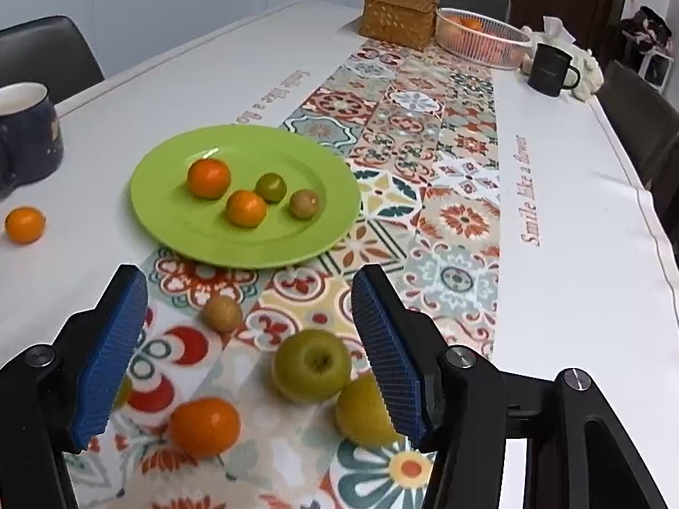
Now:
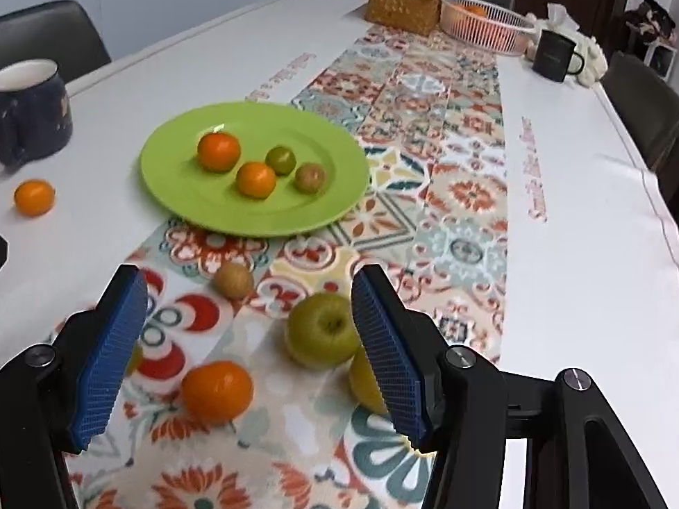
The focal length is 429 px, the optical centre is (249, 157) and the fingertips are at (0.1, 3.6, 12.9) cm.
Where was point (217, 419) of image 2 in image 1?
[205, 452]
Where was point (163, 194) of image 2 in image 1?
[152, 223]
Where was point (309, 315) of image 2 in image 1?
[297, 351]
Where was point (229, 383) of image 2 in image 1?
[216, 421]
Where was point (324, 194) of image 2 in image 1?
[315, 222]
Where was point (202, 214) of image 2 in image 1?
[191, 245]
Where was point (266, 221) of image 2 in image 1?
[255, 252]
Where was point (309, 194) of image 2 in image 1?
[303, 220]
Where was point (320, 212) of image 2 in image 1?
[310, 241]
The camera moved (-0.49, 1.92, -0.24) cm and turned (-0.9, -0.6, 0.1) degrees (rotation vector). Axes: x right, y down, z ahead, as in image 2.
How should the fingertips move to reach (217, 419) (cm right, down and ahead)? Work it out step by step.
Same point in image 1: (205, 452)
Lens distortion: too large to triangulate
Depth by eye ≈ 19.9 cm
Right of the camera ≈ -1.7 cm
Down from the camera ≈ 14.0 cm
From the fingertips = (right, down, depth) - fingertips = (-1.7, 14.0, 19.9) - (0.1, 3.6, 12.9) = (-1.8, 10.4, 7.0) cm
Between the fingers? no
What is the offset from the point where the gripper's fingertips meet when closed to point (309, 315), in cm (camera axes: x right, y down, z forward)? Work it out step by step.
Same point in image 1: (297, 351)
Lens distortion: too large to triangulate
Depth by eye ≈ 23.6 cm
Right of the camera ≈ 3.5 cm
Down from the camera ≈ 9.2 cm
From the fingertips = (right, down, depth) - fingertips = (3.5, 9.2, 23.6) - (0.1, 3.6, 12.9) = (3.4, 5.6, 10.7) cm
Between the fingers? no
